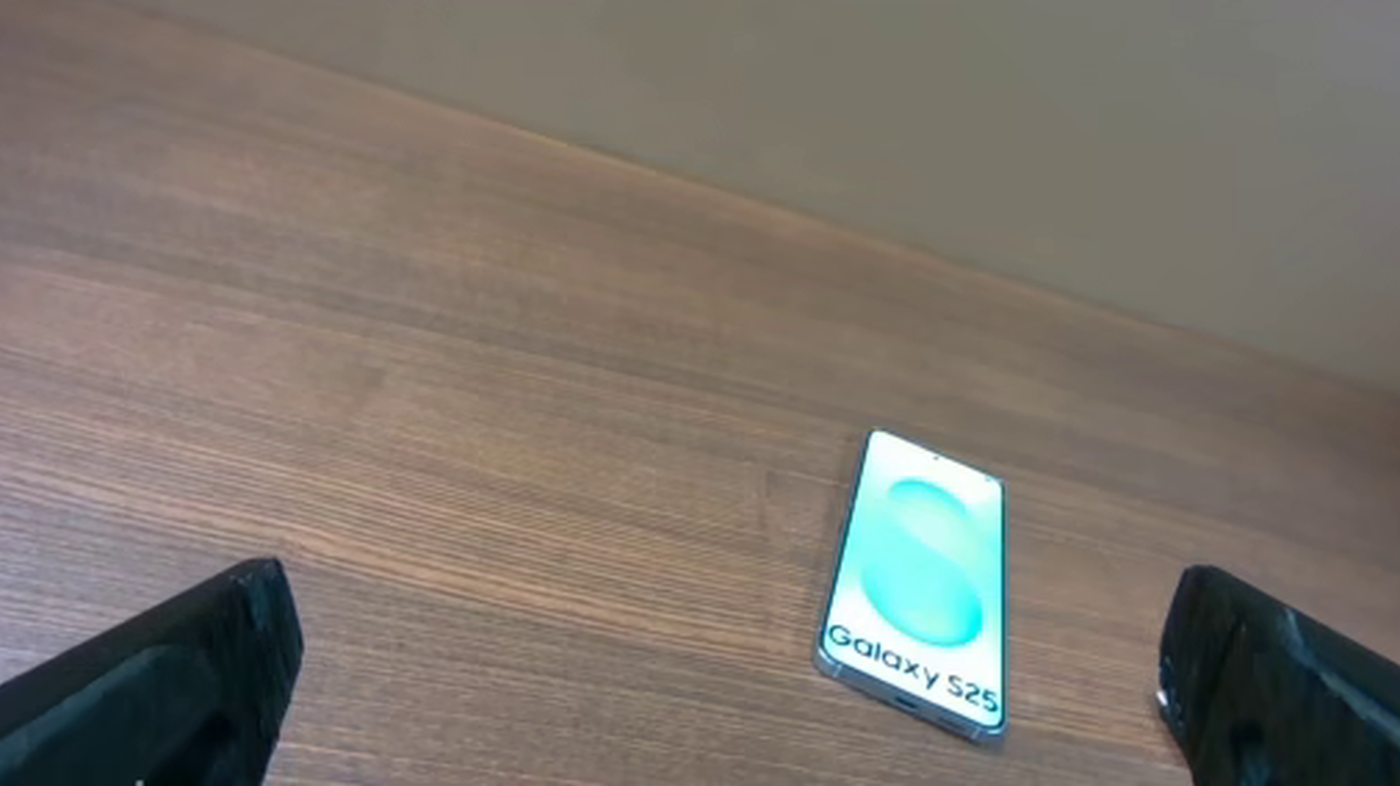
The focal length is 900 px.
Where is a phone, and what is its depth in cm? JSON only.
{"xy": [914, 624], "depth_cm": 33.6}
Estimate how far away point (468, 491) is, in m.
0.324
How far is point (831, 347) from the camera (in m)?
0.495
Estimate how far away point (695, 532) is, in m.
0.344
